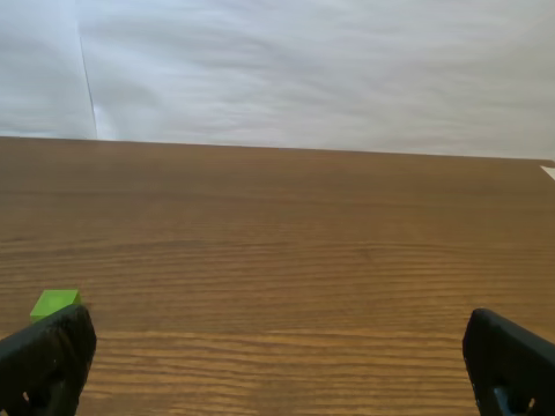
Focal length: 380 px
Query: Check whether the camera can see a white wall.
Result: yes
